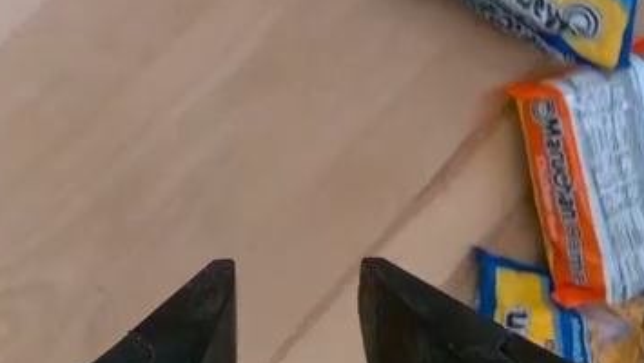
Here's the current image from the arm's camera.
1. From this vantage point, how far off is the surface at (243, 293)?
10.9 in
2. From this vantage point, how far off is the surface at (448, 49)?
12.2 in
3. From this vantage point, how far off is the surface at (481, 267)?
12.7 in
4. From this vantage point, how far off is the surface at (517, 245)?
13.5 in
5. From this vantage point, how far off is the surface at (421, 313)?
3.1 in
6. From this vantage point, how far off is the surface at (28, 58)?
8.9 in
